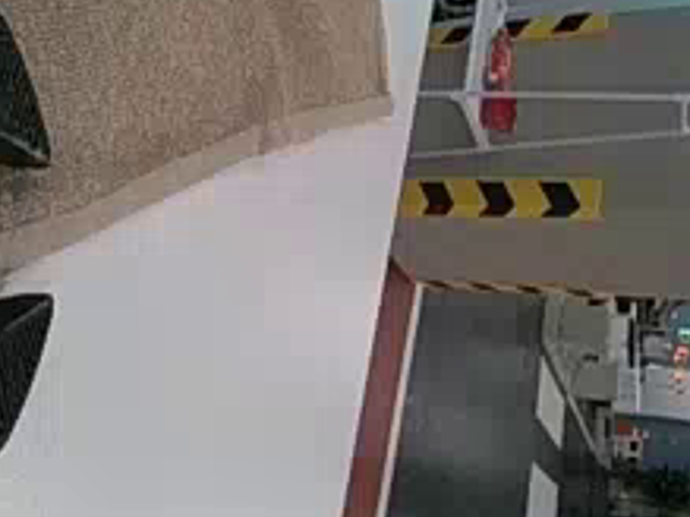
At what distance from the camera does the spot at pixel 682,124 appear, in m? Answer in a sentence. The z-distance from the camera to the spot at pixel 682,124 is 1.84 meters.
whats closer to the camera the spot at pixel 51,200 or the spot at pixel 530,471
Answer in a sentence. Measured from the camera, the closer of the spot at pixel 51,200 and the spot at pixel 530,471 is the spot at pixel 51,200.
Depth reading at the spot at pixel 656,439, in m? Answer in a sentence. The spot at pixel 656,439 sits 13.01 meters from the camera.
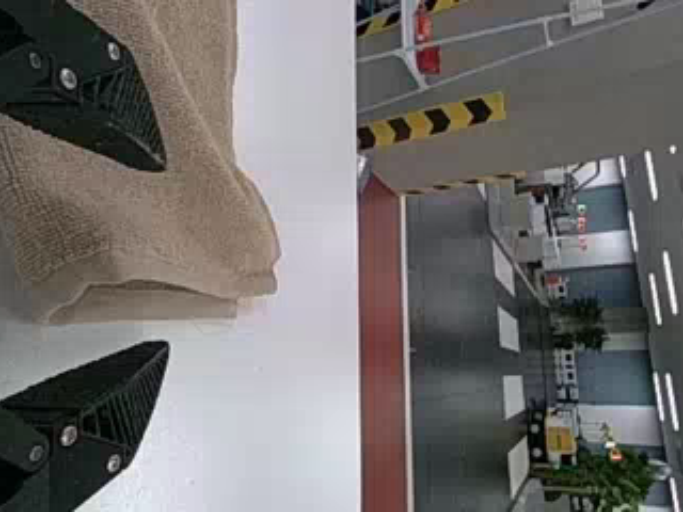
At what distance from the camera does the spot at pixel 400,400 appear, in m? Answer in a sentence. The z-distance from the camera to the spot at pixel 400,400 is 2.80 meters.
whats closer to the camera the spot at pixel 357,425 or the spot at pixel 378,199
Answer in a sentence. Measured from the camera, the closer of the spot at pixel 357,425 and the spot at pixel 378,199 is the spot at pixel 357,425.
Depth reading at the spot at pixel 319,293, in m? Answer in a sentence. The spot at pixel 319,293 sits 0.40 meters from the camera.
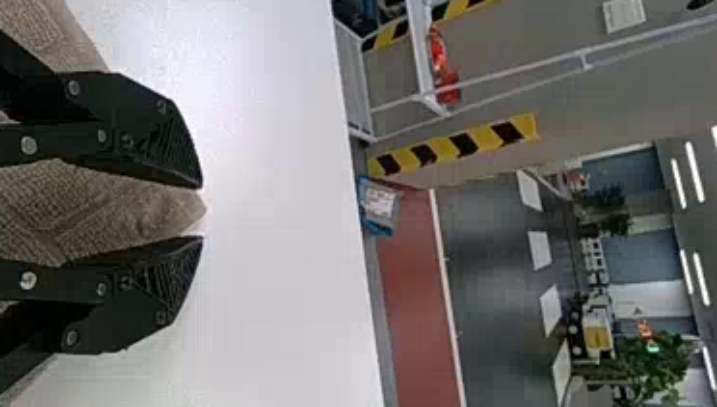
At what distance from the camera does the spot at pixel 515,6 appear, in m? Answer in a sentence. The z-distance from the camera to the spot at pixel 515,6 is 1.79 meters.
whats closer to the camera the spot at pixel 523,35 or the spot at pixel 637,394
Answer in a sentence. Measured from the camera, the closer of the spot at pixel 523,35 and the spot at pixel 637,394 is the spot at pixel 523,35.
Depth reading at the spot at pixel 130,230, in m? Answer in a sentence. The spot at pixel 130,230 sits 0.19 meters from the camera.
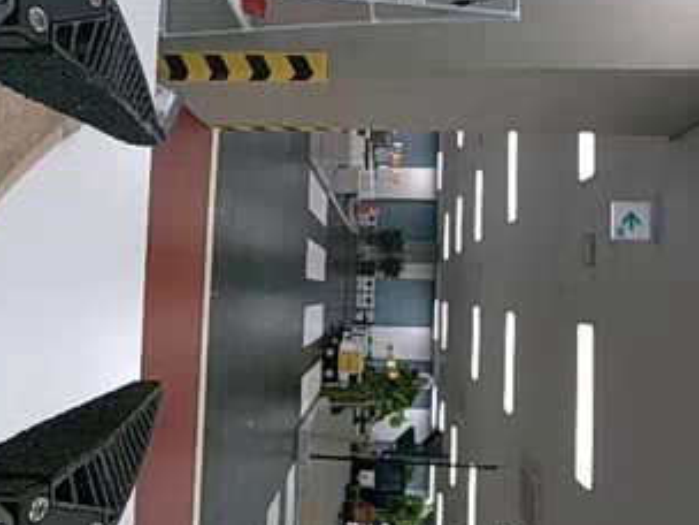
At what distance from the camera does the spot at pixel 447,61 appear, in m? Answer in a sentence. The z-distance from the camera to the spot at pixel 447,61 is 2.12 meters.
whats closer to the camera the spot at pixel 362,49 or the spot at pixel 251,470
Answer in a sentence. Measured from the camera, the closer of the spot at pixel 362,49 and the spot at pixel 251,470 is the spot at pixel 362,49.
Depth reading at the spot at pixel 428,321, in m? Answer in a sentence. The spot at pixel 428,321 sits 11.12 meters from the camera.
